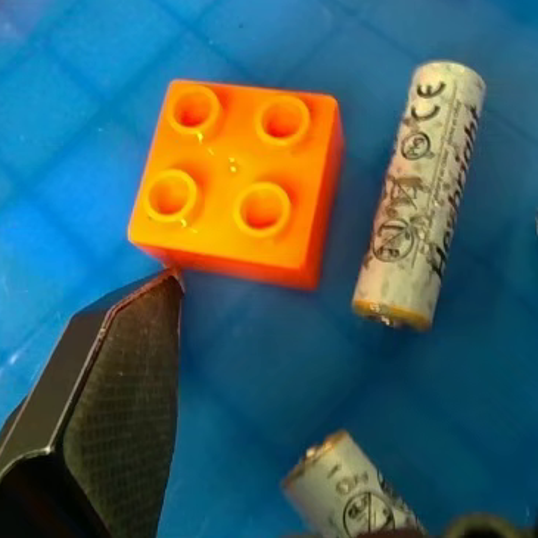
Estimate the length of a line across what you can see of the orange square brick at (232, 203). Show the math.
Real size ~ 3.4 cm
Endpoints: (220, 273), (254, 87)
Size in the image = sqrt((254 - 220)**2 + (273 - 87)**2) = 189 px
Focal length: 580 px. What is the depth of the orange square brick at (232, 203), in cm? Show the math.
Depth = focal length * real size / size in the image = 580 * 3.4 / 189 = 10.4 cm
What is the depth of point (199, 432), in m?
0.108
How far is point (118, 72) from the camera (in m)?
0.133
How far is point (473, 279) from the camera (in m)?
0.109
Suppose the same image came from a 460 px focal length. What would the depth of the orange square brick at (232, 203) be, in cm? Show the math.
Depth = focal length * real size / size in the image = 460 * 3.4 / 189 = 8.3 cm
